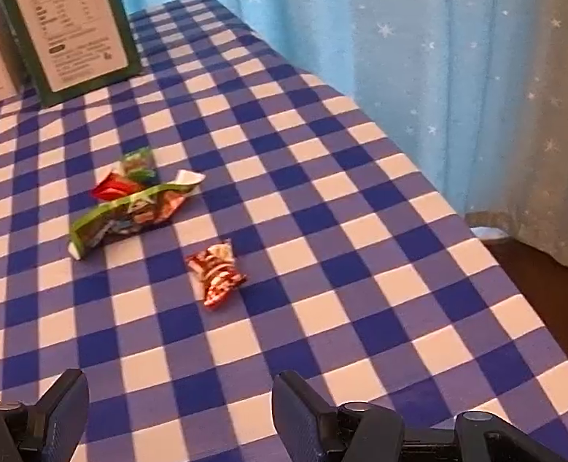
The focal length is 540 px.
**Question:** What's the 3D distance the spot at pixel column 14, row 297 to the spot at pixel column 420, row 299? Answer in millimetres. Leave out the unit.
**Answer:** 288

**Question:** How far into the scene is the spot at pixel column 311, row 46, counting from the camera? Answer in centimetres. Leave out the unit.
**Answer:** 94.8

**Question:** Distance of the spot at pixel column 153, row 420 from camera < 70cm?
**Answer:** yes

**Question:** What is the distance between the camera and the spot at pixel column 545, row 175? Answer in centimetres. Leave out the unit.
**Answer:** 120.7

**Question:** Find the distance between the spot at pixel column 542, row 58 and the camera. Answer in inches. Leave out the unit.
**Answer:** 40.5

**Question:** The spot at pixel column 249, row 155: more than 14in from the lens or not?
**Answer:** yes

